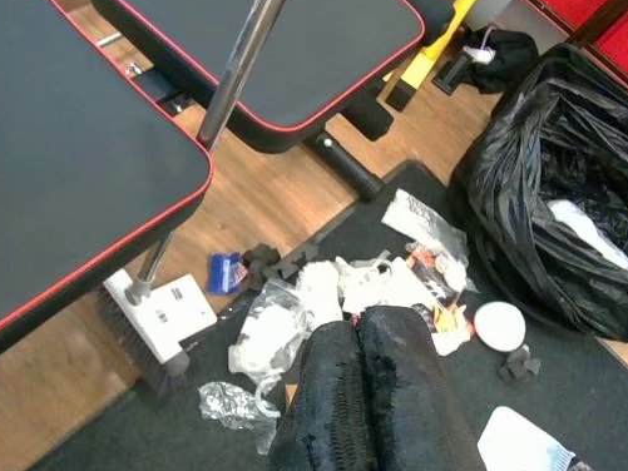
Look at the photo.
- Report the depth value at pixel (433, 274). Reply in plain English.
- Around 991 millimeters.
- Report the depth value at pixel (381, 72). Reply in plain English.
- Around 565 millimeters.
- Report the depth value at pixel (380, 308). Reply in plain English.
- Around 96 millimeters.
- Report the depth value at pixel (611, 363). Reply in plain English.
- Around 1072 millimeters.
- Report the depth value at pixel (168, 13). Reply in plain English.
- Around 507 millimeters.
